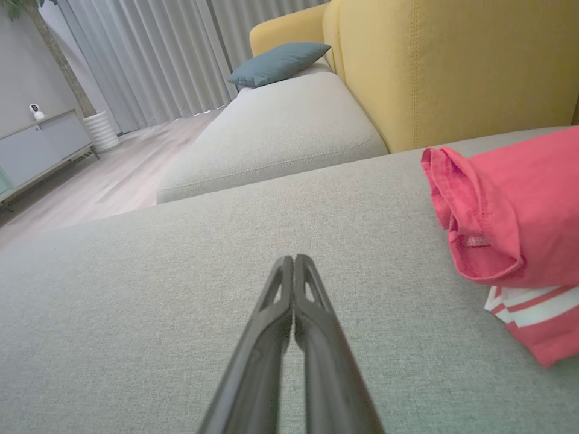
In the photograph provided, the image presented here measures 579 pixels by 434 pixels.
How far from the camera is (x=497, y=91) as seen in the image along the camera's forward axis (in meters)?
0.492

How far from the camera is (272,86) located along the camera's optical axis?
142.0cm

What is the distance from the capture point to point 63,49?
10.400 feet

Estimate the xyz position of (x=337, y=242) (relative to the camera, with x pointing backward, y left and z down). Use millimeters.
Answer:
(-280, -45, 24)

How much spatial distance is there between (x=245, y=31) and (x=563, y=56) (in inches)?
136.20

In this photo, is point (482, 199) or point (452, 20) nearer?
point (482, 199)

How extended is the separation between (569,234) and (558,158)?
0.221 ft

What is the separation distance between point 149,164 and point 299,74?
132.4cm

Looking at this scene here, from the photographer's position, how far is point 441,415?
0.150 meters

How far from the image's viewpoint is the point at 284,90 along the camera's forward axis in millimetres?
1232

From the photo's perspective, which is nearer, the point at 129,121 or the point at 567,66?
the point at 567,66

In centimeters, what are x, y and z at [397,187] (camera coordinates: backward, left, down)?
(-34.1, -12.3, -3.3)

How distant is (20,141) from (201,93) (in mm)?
1959

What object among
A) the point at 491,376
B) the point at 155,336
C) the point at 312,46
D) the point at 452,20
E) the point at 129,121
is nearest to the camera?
the point at 491,376

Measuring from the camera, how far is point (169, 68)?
3.523m

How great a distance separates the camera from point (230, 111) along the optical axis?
3.850ft

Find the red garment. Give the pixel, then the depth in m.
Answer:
(568, 199), 0.159 m

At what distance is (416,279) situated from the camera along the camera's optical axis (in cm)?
22.2
